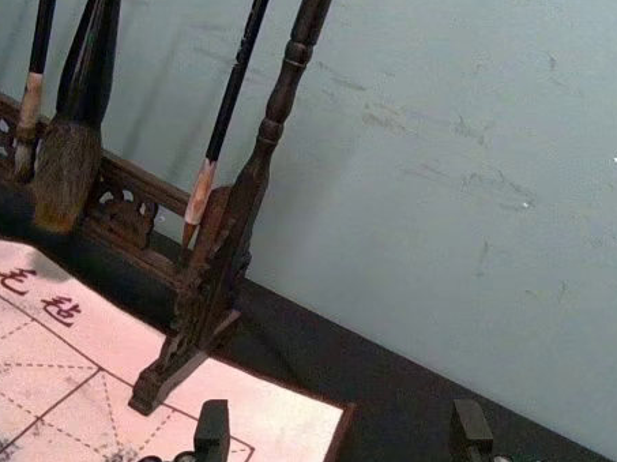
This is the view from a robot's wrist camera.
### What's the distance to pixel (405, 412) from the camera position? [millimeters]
About 364 mm from the camera.

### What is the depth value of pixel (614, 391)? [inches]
Somewhere near 15.3 in.

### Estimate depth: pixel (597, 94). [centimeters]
Estimated at 34.5 cm.

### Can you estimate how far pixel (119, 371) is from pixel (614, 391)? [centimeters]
I'd say 34.8 cm.

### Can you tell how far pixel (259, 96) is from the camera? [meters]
About 0.409 m.

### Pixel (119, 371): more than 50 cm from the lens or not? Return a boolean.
false

